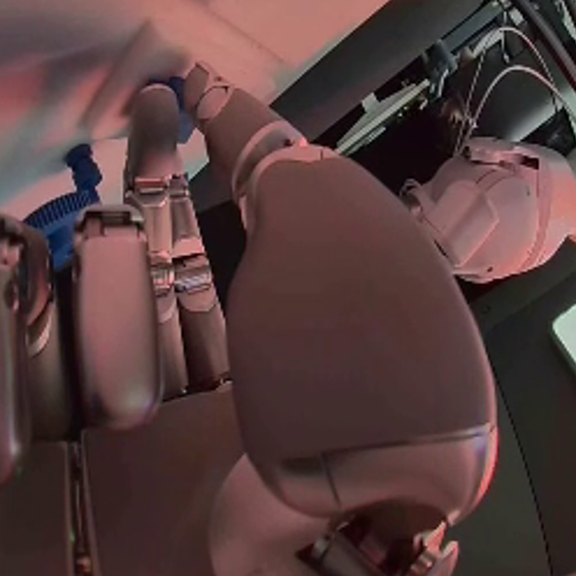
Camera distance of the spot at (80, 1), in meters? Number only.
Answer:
0.058
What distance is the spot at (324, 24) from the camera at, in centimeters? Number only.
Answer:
15.0
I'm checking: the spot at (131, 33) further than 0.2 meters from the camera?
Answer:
no
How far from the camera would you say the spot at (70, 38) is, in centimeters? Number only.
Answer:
6.6
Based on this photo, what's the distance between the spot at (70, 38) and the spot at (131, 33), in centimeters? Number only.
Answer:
2.3
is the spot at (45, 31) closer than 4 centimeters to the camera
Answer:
no
